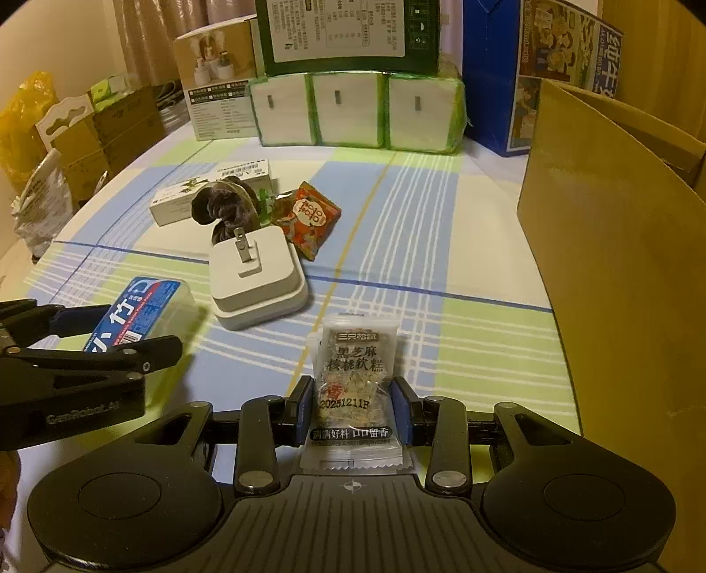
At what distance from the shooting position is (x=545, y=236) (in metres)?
0.206

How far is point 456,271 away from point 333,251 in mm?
92

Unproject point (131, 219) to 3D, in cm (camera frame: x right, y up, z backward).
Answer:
(-25.3, 9.9, -31.2)

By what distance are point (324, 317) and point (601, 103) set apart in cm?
26.8

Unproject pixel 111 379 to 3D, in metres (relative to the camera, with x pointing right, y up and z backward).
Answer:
(-0.098, -0.030, -0.107)

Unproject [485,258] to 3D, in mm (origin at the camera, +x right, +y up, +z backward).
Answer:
(101, 35, -233)

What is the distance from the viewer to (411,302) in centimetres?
21.0

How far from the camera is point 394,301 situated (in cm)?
21.2

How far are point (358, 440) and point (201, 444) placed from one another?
0.206ft

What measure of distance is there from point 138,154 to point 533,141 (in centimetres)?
128.1

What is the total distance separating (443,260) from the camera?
23.4 centimetres

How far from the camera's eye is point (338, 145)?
0.371 m

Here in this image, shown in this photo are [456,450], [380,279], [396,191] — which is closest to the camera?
[456,450]

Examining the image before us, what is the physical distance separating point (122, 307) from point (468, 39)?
0.449 metres

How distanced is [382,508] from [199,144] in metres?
0.535

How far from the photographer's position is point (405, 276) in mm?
226

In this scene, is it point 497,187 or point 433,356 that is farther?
point 497,187

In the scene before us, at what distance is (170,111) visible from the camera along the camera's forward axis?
107.5cm

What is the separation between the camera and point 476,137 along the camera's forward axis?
1.216ft

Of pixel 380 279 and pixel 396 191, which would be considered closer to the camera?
pixel 380 279

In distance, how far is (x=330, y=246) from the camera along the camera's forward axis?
0.250m

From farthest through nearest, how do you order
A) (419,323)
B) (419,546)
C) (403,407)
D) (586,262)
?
1. (419,323)
2. (586,262)
3. (403,407)
4. (419,546)

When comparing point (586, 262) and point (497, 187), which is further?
point (497, 187)
